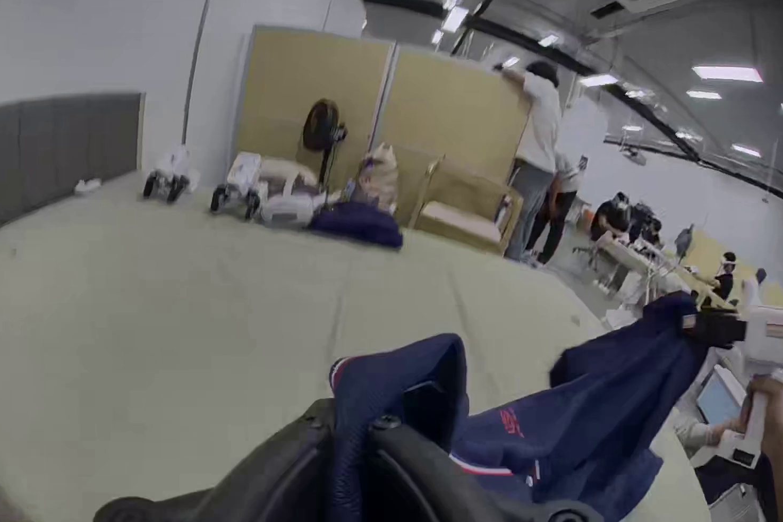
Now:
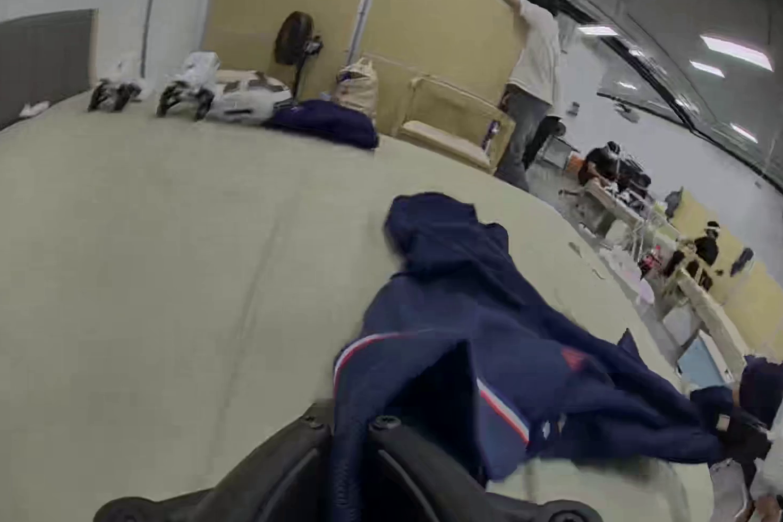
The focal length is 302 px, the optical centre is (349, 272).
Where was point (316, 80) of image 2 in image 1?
[342, 166]
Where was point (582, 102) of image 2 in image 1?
[590, 155]
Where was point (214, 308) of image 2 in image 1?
[300, 398]
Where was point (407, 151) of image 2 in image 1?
[428, 246]
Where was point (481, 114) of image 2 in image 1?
[491, 193]
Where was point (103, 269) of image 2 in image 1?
[208, 365]
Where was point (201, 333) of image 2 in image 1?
[294, 415]
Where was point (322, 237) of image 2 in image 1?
[368, 339]
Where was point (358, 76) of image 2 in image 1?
[380, 163]
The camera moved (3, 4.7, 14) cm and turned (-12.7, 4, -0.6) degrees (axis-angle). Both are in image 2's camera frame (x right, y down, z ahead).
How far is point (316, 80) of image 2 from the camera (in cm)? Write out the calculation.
Same point in image 1: (342, 166)
Lens distortion: too large to triangulate
Depth ~ 163.1 cm
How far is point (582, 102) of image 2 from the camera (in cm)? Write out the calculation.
Same point in image 1: (590, 155)
Lens distortion: too large to triangulate
Depth ~ 511.7 cm
